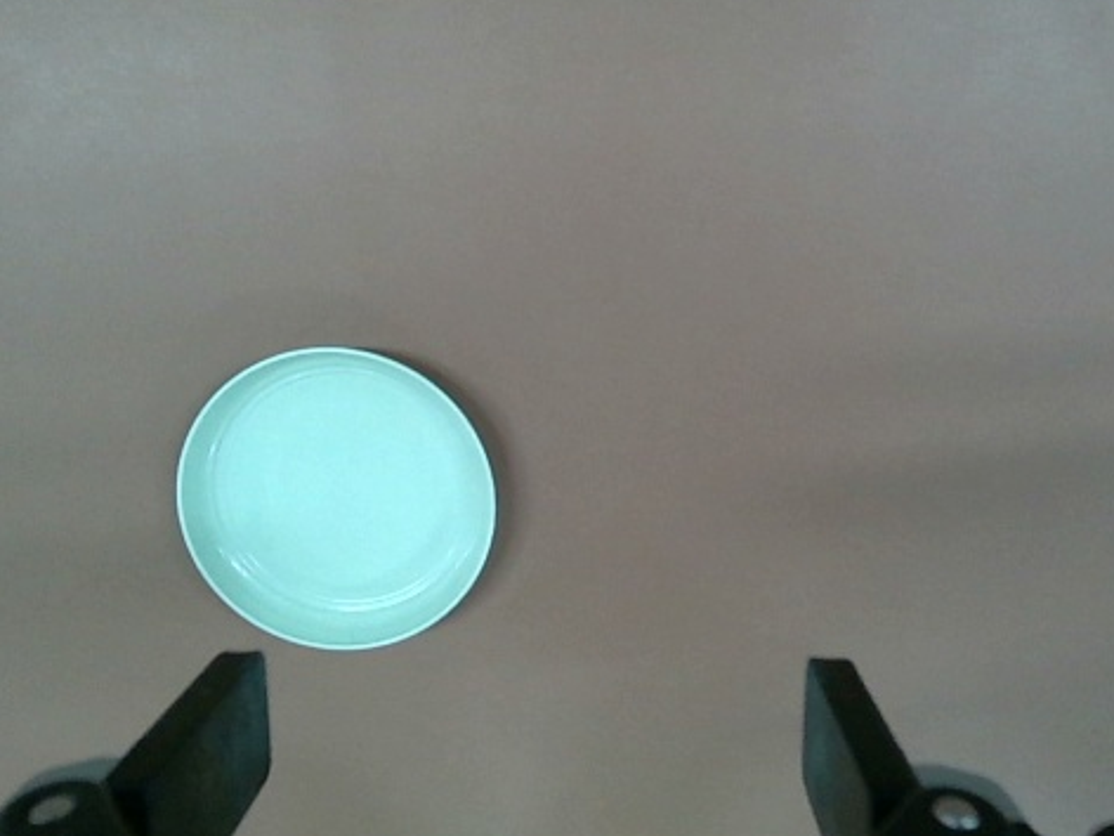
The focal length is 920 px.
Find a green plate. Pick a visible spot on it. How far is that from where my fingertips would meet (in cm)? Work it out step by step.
Where the fingertips would meet: pixel (545, 678), depth ≈ 16.4 cm
Green plate: pixel (338, 494), depth ≈ 58.6 cm
Forward = object depth - fingertip depth = 58.6 - 16.4 = 42.2 cm
Right of the fingertips ≈ -16.1 cm
Down from the fingertips ≈ 3.6 cm
Straight-line distance = √(forward² + right² + down²) = √(42.2² + (-16.1)² + 3.6²) = 45.3 cm
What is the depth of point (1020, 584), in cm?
61.6
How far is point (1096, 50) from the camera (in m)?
0.55
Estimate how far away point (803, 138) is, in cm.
55.9
